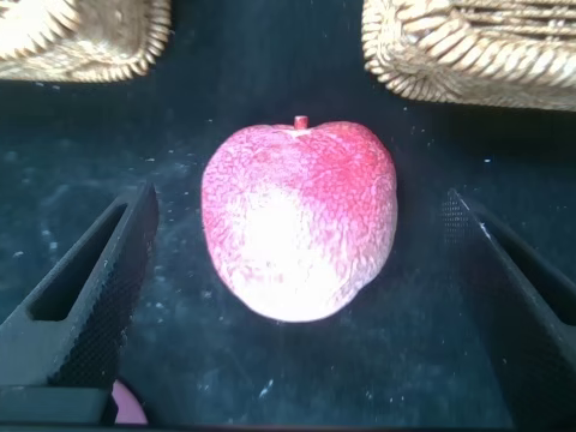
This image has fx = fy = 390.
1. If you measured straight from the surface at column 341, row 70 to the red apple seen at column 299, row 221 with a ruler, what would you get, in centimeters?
~8.1 centimeters
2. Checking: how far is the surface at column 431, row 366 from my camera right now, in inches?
~7.2 inches
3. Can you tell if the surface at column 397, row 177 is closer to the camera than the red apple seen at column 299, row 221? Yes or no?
No
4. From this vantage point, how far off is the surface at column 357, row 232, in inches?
~4.5 inches
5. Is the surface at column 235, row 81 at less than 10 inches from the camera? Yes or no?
Yes
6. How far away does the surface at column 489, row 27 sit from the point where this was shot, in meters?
~0.094 meters
